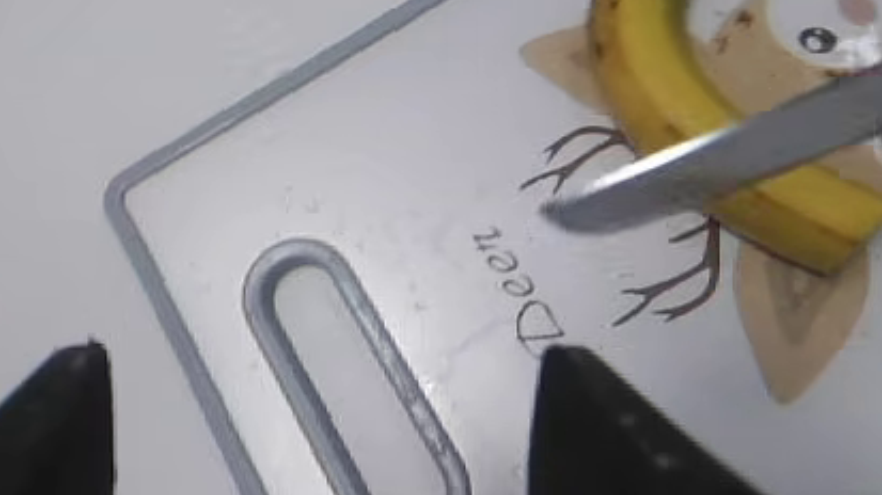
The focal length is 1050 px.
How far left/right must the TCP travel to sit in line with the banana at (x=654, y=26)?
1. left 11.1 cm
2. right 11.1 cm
2
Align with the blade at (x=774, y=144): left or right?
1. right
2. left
1
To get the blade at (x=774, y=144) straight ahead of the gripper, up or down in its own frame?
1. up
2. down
2
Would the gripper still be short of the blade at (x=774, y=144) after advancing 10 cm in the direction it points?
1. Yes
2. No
1
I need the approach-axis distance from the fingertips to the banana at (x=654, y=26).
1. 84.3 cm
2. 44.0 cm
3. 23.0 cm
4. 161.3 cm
3
